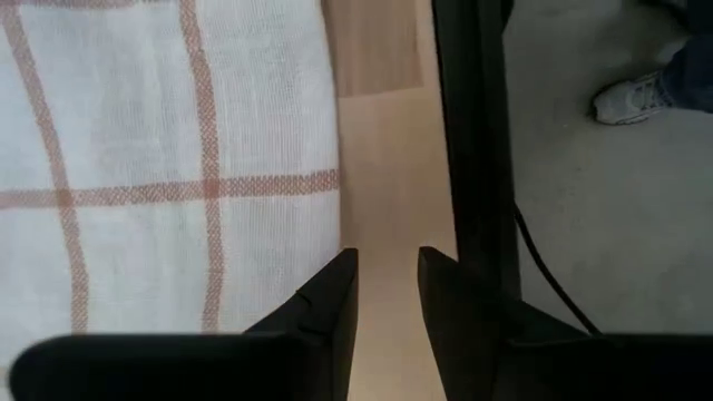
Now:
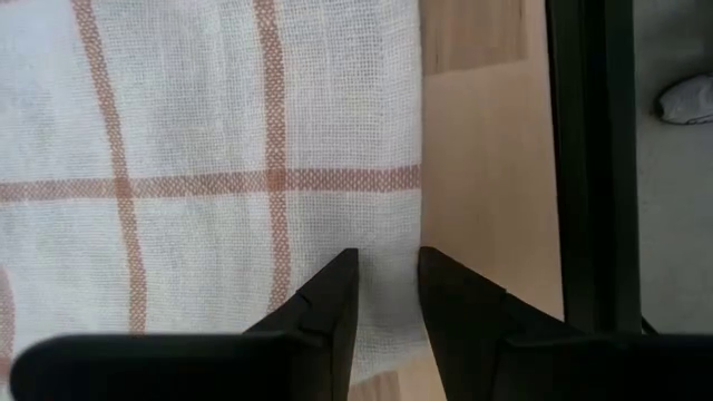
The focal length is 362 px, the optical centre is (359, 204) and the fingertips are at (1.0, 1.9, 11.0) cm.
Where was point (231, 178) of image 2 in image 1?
[168, 188]
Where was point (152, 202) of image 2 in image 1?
[93, 210]
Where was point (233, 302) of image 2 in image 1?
[171, 302]
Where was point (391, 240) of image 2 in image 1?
[313, 238]
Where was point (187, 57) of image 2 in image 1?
[122, 78]
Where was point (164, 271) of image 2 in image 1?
[106, 275]
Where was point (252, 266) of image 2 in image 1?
[189, 267]
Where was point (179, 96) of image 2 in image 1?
[116, 114]
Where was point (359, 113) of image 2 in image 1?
[282, 127]
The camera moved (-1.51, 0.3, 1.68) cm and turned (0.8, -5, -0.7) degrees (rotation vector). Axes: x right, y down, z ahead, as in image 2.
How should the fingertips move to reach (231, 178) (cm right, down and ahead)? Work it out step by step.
Match in image 1: (168, 188)
Lens distortion: small
With the camera's turn undone = (168, 188) rotated by (-0.8, 5, 0.7) degrees = (207, 192)
Parallax in x = 207 - 231 = -24 px
Pixels from centre = 207 - 359 = -152 px
Depth = (focal length * move right - pixels from centre * move ahead) / parallax = (362 * (-1.51) - (-152) * 1.68) / (-24) = (-546.62 - (-255.36)) / (-24) = -291.26 / (-24) = 12.1 cm
Right of the camera = (x - centre x) * depth / focal length = (231 - 359) * 12.1 / 362 = -4.3 cm
Down from the camera = (y - centre y) * depth / focal length = (178 - 204) * 12.1 / 362 = -0.9 cm
Offset = (right, down, depth) - fingertips = (-4.3, -0.9, 12.1) - (1.0, 1.9, 11.0) = (-5.3, -2.8, 1.1) cm
If I closed now, would that point be between the fingertips? no
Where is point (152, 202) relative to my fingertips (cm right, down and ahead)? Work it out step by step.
Match in image 1: (93, 210)
Lens distortion: small, but the point shifts too little to triangulate reliably
Depth ≈ 11.8 cm
Right of the camera = (x - centre x) * depth / focal length = (152 - 359) * 11.8 / 362 = -6.7 cm
Down from the camera = (y - centre y) * depth / focal length = (202 - 204) * 11.8 / 362 = -0.1 cm
Offset = (right, down, depth) - fingertips = (-6.7, -0.1, 11.8) - (1.0, 1.9, 11.0) = (-7.7, -2.0, 0.8) cm
If I closed now, would that point be between the fingertips? no
